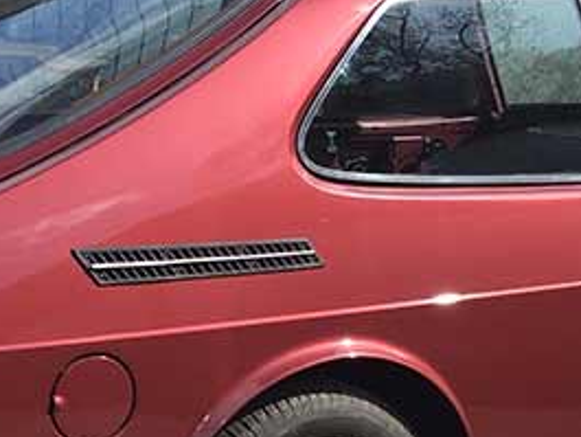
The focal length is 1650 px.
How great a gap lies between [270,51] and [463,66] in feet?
1.73

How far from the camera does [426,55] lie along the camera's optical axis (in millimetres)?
3603

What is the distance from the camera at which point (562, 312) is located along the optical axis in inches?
142

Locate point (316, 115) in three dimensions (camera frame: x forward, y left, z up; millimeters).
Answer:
(3361, -54, 208)

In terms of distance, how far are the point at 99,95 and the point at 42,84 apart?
0.20 metres

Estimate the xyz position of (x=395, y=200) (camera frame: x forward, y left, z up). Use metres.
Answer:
(3.39, -0.22, 0.04)

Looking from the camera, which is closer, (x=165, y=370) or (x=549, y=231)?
(x=165, y=370)

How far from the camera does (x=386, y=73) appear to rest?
3.52 metres

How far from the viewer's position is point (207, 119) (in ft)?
10.5

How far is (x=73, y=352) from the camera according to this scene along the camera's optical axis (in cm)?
297

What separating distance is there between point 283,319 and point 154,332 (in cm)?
28

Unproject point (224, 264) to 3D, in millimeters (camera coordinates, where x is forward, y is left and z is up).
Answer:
(3145, 125, -88)

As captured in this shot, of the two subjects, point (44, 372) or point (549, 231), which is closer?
point (44, 372)

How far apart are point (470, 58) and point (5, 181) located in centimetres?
115

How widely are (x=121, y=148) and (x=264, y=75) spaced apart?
360 millimetres

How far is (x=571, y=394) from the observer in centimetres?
366

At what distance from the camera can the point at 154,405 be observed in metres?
3.05

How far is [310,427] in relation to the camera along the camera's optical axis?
3247mm

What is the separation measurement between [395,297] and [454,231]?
0.72ft

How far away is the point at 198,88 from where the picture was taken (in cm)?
323
